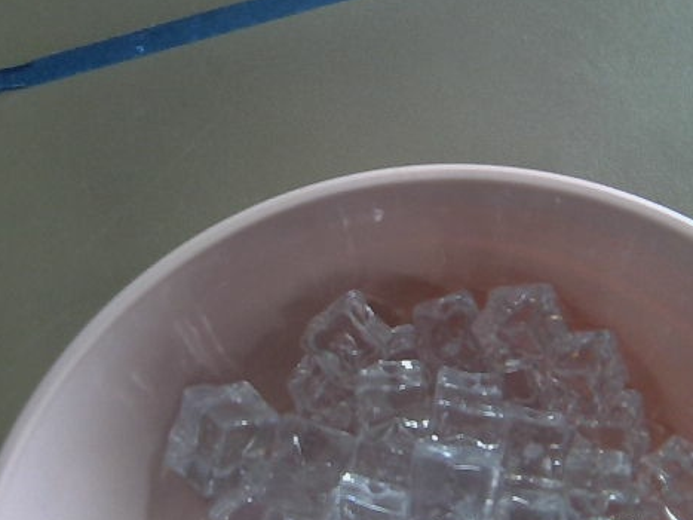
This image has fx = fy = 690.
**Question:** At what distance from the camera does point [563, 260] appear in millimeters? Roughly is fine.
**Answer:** 169

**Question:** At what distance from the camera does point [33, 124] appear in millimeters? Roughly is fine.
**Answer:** 258

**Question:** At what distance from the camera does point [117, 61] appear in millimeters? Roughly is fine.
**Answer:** 257

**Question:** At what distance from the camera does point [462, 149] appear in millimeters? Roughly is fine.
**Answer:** 243

